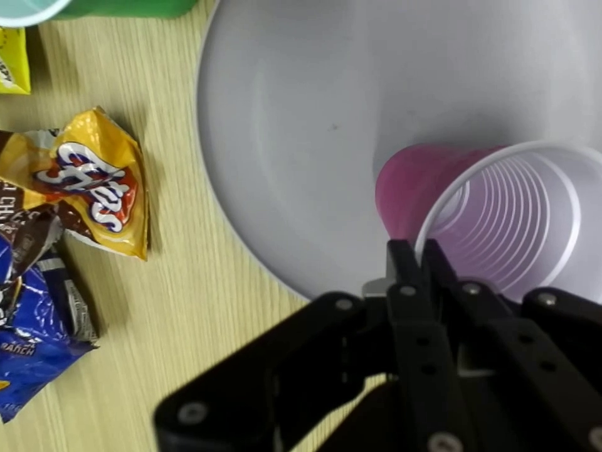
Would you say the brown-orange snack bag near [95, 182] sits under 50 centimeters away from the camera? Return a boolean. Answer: True
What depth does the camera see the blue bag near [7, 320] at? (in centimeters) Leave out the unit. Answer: 35.1
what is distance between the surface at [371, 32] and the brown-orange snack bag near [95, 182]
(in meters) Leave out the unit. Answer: 0.202
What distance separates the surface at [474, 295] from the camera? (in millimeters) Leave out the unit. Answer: 122
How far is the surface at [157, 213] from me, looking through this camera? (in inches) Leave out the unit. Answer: 13.6
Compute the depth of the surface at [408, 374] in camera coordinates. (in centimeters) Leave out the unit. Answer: 8.6
